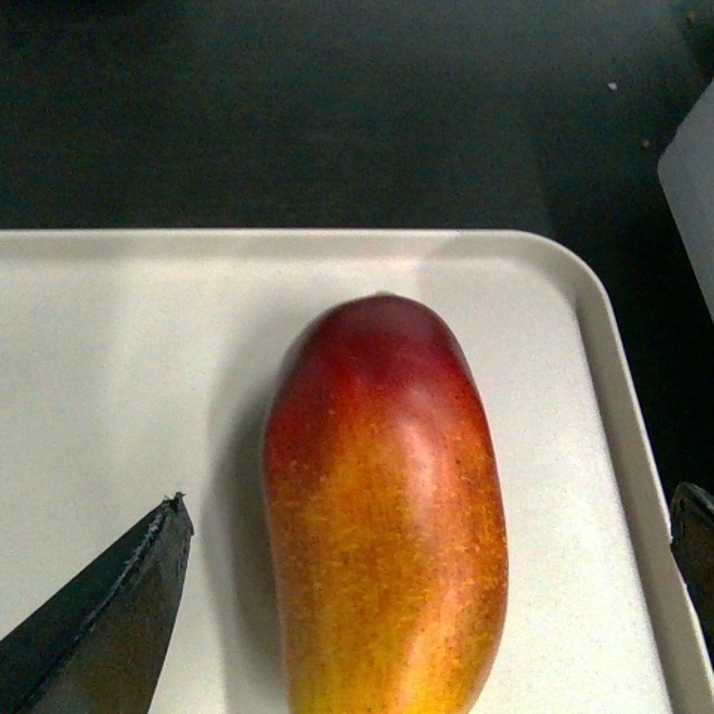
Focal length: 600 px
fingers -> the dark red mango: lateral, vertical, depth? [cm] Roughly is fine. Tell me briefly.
1 cm to the left, 2 cm down and 2 cm forward.
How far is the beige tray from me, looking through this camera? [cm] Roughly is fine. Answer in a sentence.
Its depth is about 20 cm.
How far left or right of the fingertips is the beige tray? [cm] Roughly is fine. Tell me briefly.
12 cm to the left.
